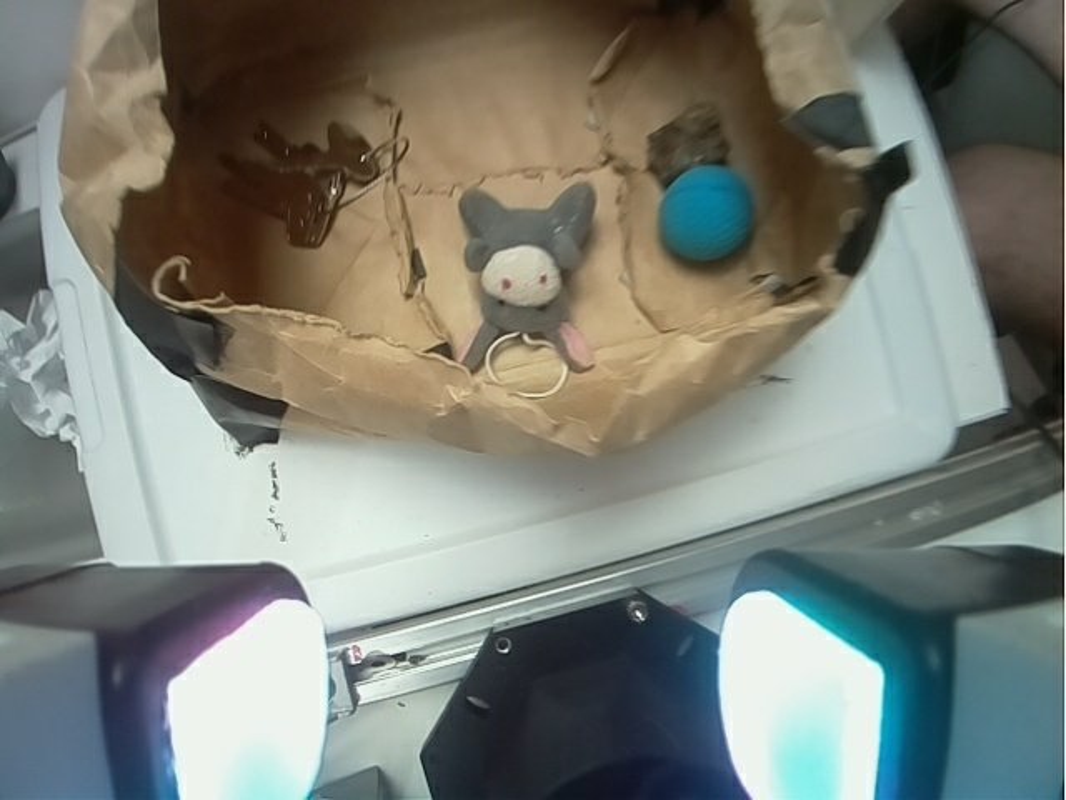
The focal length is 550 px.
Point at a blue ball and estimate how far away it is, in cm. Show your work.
Location: (708, 207)
Opposite edges: (660, 214), (753, 214)
Size in pixels = 753 - 660 = 93 px
Real size ≈ 3.8 cm
Distance from the camera = focal length × real size / size in pixels = 550 × 3.8 / 93 = 22.5 cm
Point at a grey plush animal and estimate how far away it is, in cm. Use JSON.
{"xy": [520, 249], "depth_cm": 22.1}
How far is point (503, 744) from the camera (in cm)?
21.4
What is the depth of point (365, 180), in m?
0.250
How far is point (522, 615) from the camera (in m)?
0.245
